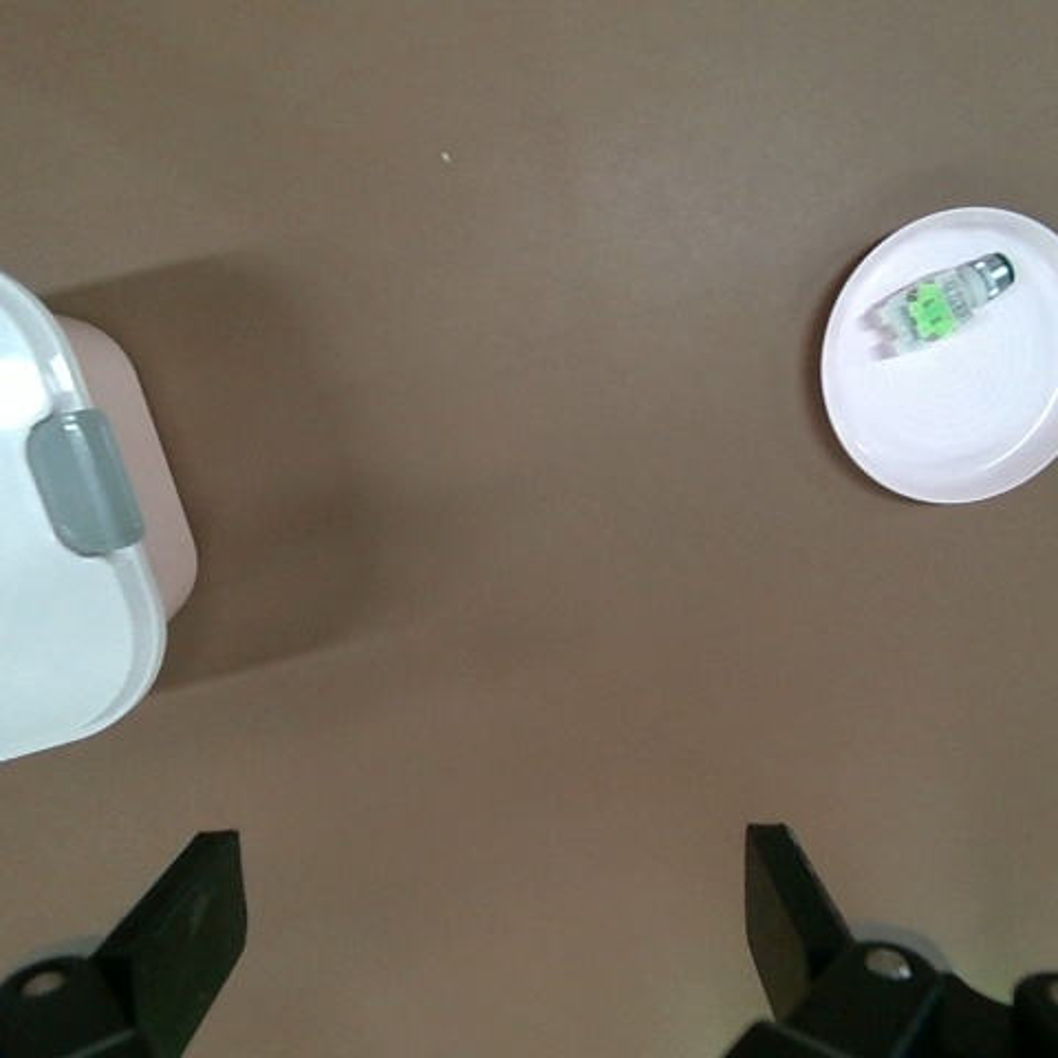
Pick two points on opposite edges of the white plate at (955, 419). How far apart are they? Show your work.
Physical size: about 18.4 cm
Edges: (963, 210), (963, 501)
Apparent size = 501 - 210 = 291 px
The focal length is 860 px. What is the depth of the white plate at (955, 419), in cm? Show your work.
Distance from the camera = focal length * physical size / apparent size = 860 * 18.4 / 291 = 54.4 cm
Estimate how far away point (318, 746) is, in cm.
58.6
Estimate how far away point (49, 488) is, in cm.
38.8
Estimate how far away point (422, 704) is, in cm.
58.4
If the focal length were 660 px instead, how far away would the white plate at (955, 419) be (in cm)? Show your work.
Distance from the camera = focal length * physical size / apparent size = 660 * 18.4 / 291 = 41.7 cm
